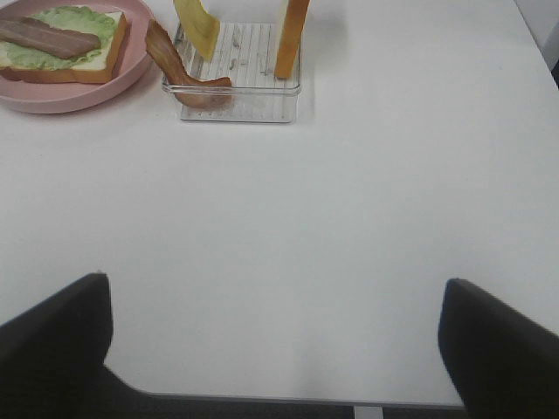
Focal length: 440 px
| camera range to the plate near (55,98) | 46.3 cm. |
| lateral move to align with the plate near (55,98) | 22.8 cm to the left. |
